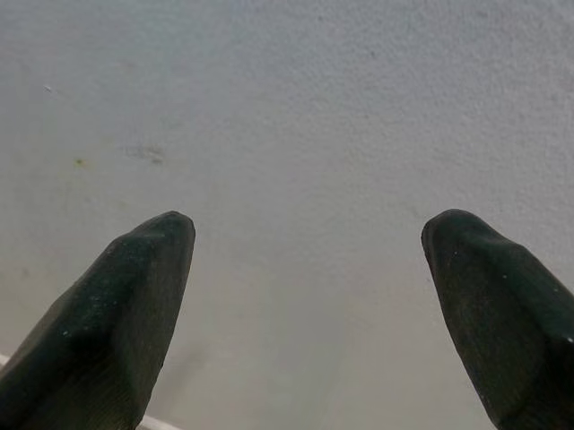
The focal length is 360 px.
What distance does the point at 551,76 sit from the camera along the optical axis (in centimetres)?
16.4

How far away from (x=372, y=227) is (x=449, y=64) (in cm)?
10.9

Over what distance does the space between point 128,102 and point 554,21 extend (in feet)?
0.791

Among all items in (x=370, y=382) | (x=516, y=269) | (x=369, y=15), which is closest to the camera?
(x=516, y=269)

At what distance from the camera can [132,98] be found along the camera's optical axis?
24.0 centimetres

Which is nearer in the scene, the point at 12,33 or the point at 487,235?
the point at 487,235

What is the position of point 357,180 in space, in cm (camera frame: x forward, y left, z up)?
(22.5, -4.5, 2.0)

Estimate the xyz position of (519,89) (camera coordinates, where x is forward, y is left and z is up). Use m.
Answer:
(0.170, -0.113, 0.060)

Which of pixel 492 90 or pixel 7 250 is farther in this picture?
pixel 7 250

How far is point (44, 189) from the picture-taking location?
32.9cm

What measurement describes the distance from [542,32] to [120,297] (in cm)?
19.5

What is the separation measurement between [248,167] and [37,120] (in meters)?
0.179

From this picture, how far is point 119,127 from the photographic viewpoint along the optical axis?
258 millimetres

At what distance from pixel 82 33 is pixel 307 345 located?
0.304m

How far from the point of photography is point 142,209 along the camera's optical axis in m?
0.302

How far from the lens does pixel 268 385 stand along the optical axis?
40.6 centimetres

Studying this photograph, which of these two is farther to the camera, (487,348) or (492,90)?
(492,90)

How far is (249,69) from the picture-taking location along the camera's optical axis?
205 mm

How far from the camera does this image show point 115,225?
1.069 ft

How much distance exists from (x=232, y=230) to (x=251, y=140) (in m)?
0.082

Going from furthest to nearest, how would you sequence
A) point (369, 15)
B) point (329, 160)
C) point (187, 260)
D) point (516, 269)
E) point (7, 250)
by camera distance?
point (7, 250) → point (329, 160) → point (369, 15) → point (187, 260) → point (516, 269)

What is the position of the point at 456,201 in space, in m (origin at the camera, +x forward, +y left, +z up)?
(0.212, -0.102, 0.007)

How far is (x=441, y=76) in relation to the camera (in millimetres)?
177
